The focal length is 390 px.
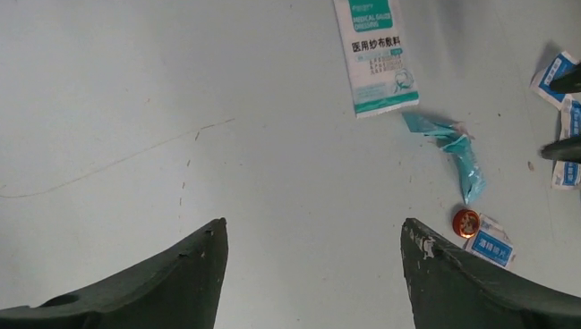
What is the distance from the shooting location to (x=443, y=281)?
95 mm

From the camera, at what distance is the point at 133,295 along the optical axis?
0.08m

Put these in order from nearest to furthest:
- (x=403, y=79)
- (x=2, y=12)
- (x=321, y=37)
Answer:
(x=2, y=12), (x=321, y=37), (x=403, y=79)

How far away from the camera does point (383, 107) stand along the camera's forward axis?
311 millimetres

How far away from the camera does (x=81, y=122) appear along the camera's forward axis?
0.25 meters

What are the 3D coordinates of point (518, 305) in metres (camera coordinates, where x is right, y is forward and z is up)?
(0.041, 0.065, -0.025)

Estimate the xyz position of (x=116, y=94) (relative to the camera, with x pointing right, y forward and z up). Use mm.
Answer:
(-109, 252, 44)

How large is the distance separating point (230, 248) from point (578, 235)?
37.4 cm

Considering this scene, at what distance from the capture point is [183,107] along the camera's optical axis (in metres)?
0.27

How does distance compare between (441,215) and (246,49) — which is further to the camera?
(441,215)

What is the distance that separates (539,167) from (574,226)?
8.7cm

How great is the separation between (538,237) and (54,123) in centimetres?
42.8

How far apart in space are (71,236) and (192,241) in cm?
16.8

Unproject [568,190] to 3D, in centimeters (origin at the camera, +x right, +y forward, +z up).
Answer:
(29.3, 38.3, -2.8)

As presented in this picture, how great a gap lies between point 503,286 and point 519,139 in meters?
0.34

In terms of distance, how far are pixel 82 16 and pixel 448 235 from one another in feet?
1.06

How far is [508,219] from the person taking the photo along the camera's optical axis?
0.36m

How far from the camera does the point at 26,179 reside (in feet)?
0.78

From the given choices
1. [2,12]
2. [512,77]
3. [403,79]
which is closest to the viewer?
[2,12]

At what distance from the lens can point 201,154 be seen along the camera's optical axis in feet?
0.88

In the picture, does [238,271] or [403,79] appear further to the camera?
[403,79]

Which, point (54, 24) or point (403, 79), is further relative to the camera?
point (403, 79)

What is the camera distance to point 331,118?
0.30 meters
